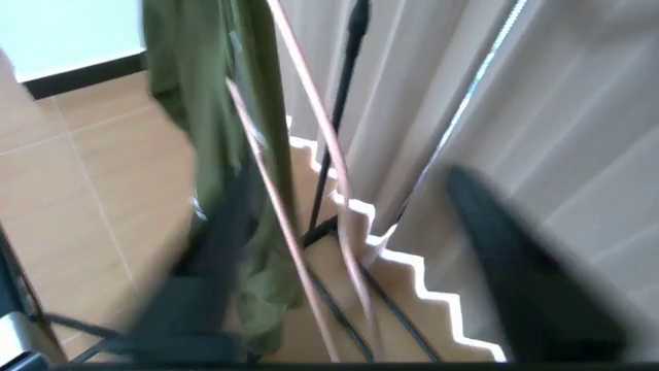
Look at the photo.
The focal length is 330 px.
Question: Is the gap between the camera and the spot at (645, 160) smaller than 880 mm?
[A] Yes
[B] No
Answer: A

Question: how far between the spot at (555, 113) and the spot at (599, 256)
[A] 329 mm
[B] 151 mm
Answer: A

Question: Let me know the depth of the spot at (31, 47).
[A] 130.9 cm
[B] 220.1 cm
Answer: A

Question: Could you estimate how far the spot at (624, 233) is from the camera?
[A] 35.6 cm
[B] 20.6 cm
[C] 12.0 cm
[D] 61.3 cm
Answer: D

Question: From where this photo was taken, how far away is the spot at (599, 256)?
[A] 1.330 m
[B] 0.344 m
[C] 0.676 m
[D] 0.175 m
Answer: C

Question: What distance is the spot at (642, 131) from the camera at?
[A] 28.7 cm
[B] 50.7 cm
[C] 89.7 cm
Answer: B

